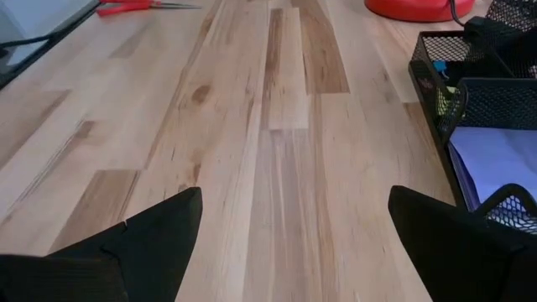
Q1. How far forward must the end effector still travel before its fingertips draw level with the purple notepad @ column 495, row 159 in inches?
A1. 2.9 inches

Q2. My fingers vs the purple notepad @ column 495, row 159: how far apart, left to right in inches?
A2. right by 5.5 inches

